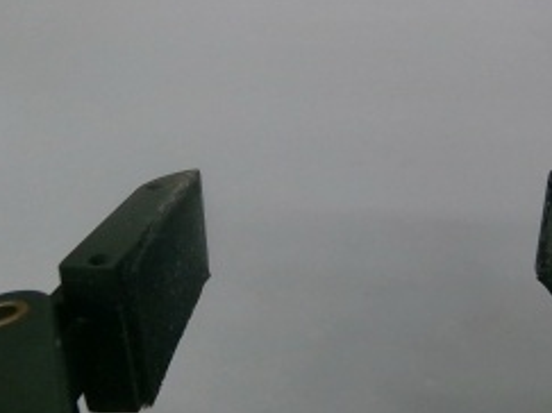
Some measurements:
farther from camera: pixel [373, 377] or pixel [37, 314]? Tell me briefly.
Probably pixel [373, 377].
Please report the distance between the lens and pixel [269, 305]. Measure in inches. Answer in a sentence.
The depth is 6.4 inches.
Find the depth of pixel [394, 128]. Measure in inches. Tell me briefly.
Looks like 8.1 inches.
